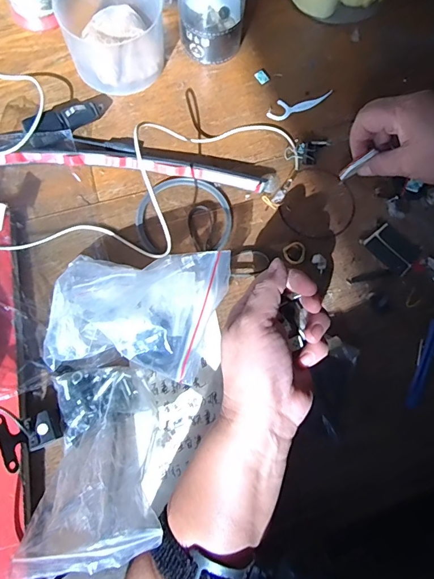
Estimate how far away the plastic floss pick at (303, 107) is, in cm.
41.5
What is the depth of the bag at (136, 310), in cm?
31.7
